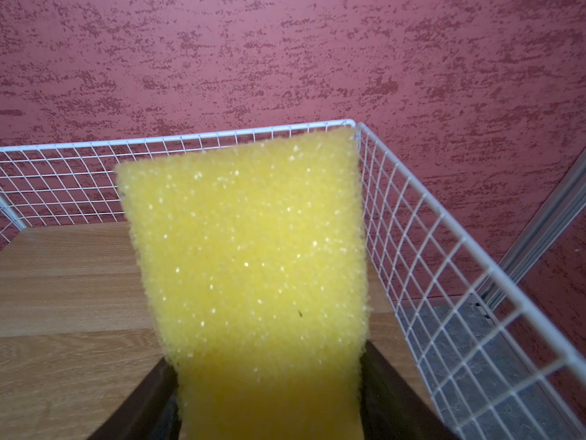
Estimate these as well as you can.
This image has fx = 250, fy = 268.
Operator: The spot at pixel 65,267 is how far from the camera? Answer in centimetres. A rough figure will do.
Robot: Roughly 17 cm.
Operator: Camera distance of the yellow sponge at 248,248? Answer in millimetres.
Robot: Its depth is about 63 mm.
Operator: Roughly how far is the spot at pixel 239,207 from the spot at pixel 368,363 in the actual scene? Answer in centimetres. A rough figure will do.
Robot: Estimated: 6 cm.
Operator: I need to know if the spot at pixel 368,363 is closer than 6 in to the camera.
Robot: Yes.
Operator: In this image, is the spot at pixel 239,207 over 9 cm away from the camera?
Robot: No.
